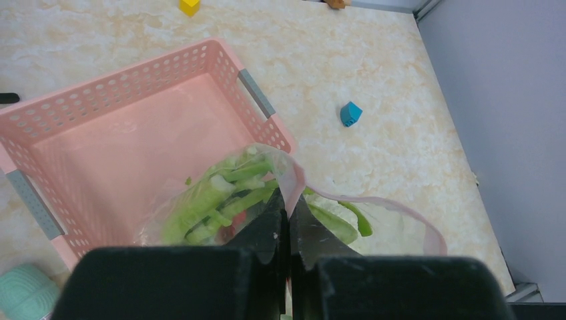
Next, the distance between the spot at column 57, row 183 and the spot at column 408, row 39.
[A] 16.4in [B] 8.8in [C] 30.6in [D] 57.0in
[C] 30.6in
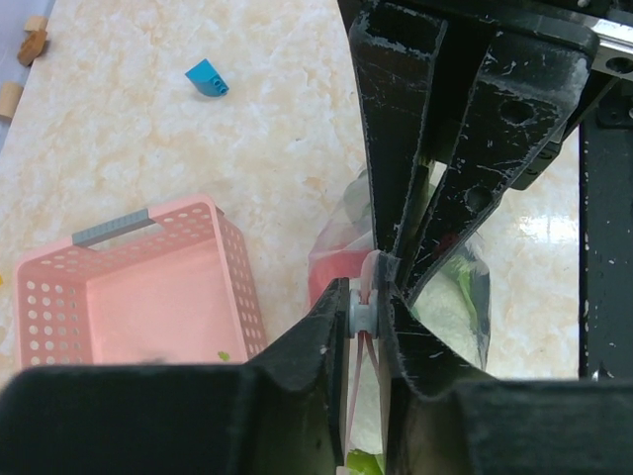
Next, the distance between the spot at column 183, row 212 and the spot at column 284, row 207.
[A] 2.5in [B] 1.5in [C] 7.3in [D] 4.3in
[D] 4.3in
